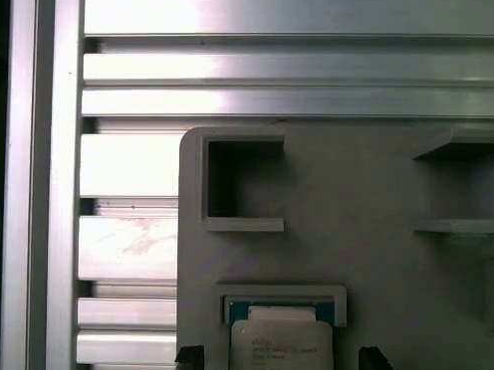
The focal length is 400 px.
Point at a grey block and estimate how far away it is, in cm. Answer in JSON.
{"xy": [483, 174], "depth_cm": 17.0}
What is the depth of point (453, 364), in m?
0.179
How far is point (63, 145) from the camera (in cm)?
19.3
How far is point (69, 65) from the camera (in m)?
0.194
